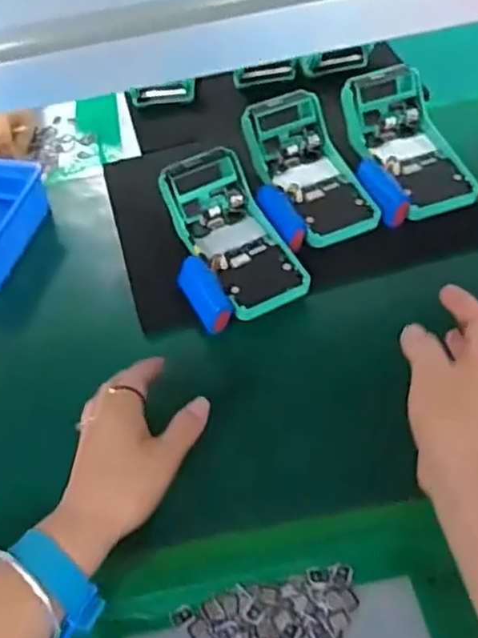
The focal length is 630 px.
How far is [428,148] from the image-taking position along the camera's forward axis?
66.3 centimetres

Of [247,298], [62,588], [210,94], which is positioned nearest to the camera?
[62,588]

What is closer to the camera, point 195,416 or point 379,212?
point 195,416

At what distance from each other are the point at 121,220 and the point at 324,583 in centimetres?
40.8

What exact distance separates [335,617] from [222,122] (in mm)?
581

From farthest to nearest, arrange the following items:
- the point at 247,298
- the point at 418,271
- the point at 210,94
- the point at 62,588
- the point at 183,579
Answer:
the point at 210,94 → the point at 418,271 → the point at 247,298 → the point at 183,579 → the point at 62,588

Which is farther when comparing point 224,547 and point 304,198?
point 304,198

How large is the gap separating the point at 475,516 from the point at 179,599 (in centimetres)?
20.9

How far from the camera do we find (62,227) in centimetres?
67.5

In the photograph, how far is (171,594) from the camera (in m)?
0.431

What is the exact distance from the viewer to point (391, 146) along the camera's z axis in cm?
67.0

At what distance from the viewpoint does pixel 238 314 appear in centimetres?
54.2

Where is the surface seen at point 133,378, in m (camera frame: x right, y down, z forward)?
(-0.078, 0.044, 0.460)

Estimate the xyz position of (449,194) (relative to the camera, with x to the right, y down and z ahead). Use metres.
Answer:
(0.200, -0.118, 0.612)

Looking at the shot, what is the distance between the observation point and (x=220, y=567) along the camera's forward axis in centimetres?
44.5

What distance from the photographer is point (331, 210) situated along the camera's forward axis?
2.047ft

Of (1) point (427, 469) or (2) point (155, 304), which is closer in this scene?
(1) point (427, 469)

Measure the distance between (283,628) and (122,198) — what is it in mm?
456

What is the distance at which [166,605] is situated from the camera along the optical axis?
1.402ft

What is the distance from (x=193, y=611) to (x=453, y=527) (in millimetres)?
187

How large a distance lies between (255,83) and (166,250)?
300mm

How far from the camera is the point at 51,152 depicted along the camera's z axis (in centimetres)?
77.8

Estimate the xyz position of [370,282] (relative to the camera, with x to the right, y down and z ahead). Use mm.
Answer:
(124, -35, 604)
